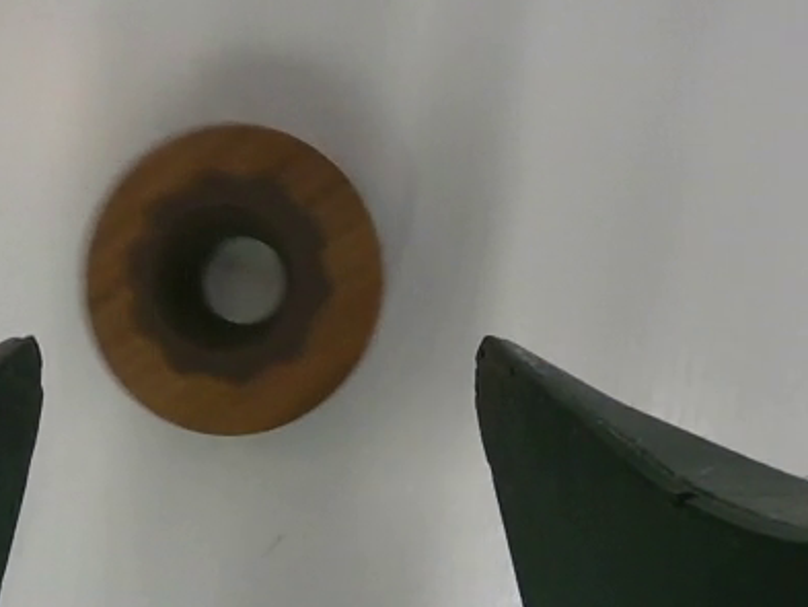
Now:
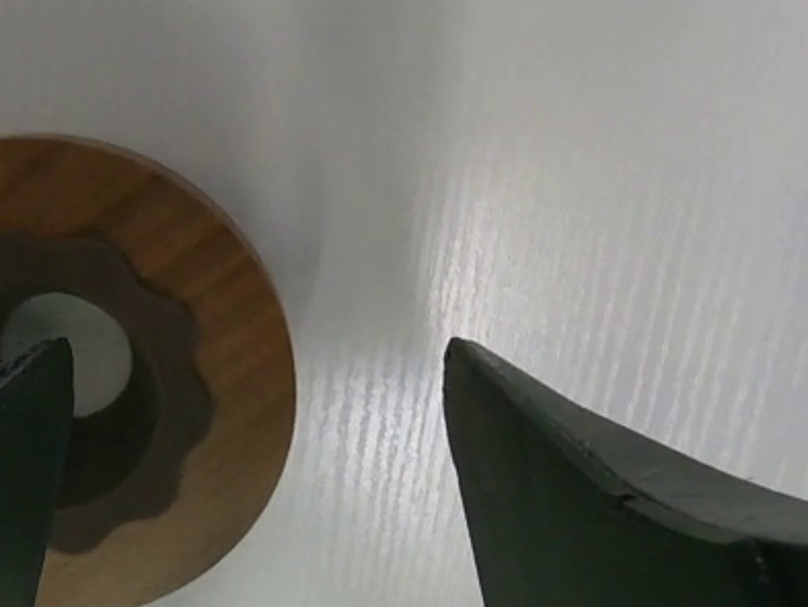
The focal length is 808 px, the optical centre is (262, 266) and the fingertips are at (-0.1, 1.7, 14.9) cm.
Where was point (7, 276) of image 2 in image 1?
[212, 199]
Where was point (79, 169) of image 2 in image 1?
[262, 142]
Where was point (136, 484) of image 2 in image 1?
[276, 339]
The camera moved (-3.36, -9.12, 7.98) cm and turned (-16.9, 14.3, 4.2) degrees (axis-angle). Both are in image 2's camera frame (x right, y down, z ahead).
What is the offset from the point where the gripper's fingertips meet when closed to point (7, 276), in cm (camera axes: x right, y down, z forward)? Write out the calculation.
Same point in image 1: (212, 199)
Lens distortion: small
Corrected for the turn = (212, 199) rotated by (16.9, -14.3, -4.2) degrees = (-26, -53)
Shift in y = -53 - 276 = -329 px
Pixels from centre = -53 - 266 = -319 px
Depth = (focal length * move down - pixels from centre * move ahead) / shift = (808 * (-9.12) - (-319) * 7.98) / (-329) = (-7368.96 - (-2545.62)) / (-329) = -4823.34 / (-329) = 14.7 cm
Right of the camera = (x - centre x) * depth / focal length = (7 - 262) * 14.7 / 808 = -4.6 cm
Down from the camera = (y - centre y) * depth / focal length = (276 - 266) * 14.7 / 808 = 0.2 cm
From the fingertips = (right, down, depth) - fingertips = (-4.6, 0.2, 14.7) - (-0.1, 1.7, 14.9) = (-4.5, -1.5, -0.2) cm
Would closing now pinch that exact spot? maybe
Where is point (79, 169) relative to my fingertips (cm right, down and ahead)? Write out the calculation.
Same point in image 1: (262, 142)
Lens distortion: small
Corrected for the turn = (262, 142) rotated by (16.9, -14.3, -4.2) degrees = (24, -124)
Shift in y = -124 - 169 = -293 px
Pixels from centre = -124 - 266 = -390 px
Depth = (focal length * move down - pixels from centre * move ahead) / shift = (808 * (-9.12) - (-390) * 7.98) / (-293) = (-7368.96 - (-3112.2)) / (-293) = -4256.76 / (-293) = 14.5 cm
Right of the camera = (x - centre x) * depth / focal length = (79 - 262) * 14.5 / 808 = -3.3 cm
Down from the camera = (y - centre y) * depth / focal length = (169 - 266) * 14.5 / 808 = -1.7 cm
From the fingertips = (right, down, depth) - fingertips = (-3.3, -1.7, 14.5) - (-0.1, 1.7, 14.9) = (-3.2, -3.4, -0.4) cm
Would closing now pinch that exact spot? no
